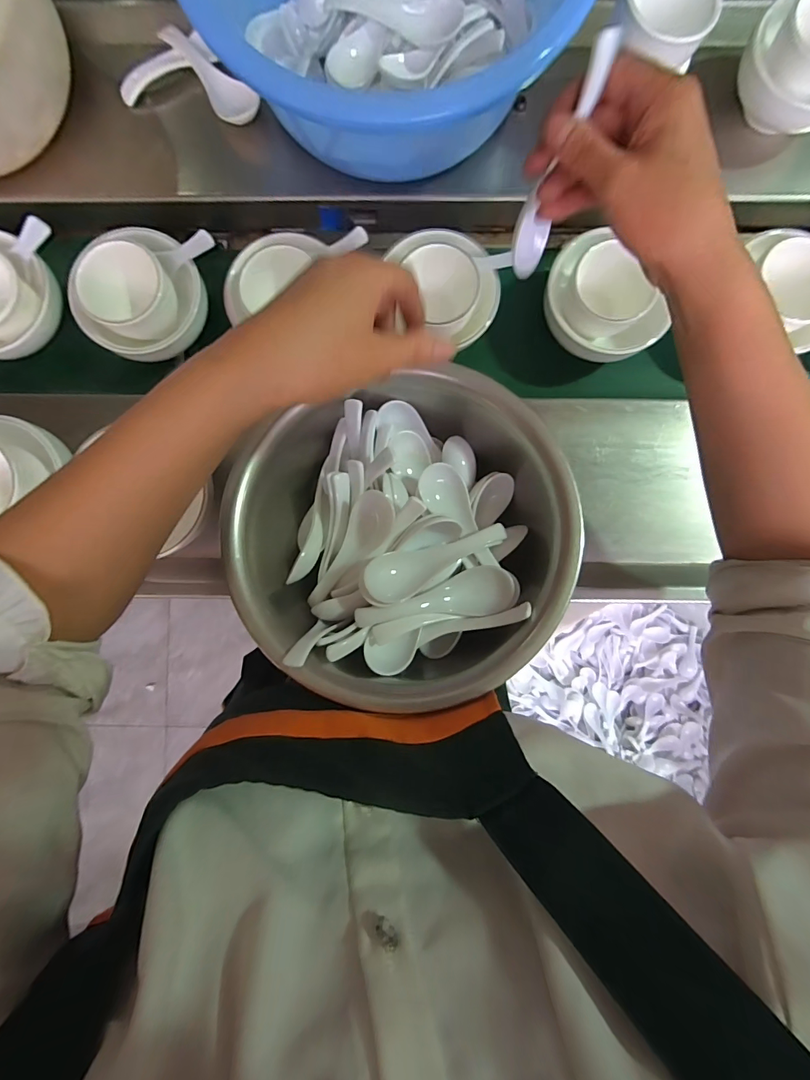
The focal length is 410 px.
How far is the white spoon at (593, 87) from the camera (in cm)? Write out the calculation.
Opposite edges: (609, 26), (515, 276)
True span across the line of sight ≈ 16.8 cm
Span in pixels = √((609 − 515)² + (276 − 26)²) = 267 px
Distance = focal length × true span / span in pixels = 410 × 16.8 / 267 = 25.8 cm
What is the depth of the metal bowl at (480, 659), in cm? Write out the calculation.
Opposite edges: (221, 539), (584, 539)
True span across the line of sight ≈ 28.1 cm
Span in pixels = 584 − 221 = 363 px
Distance = focal length × true span / span in pixels = 410 × 28.1 / 363 = 31.7 cm
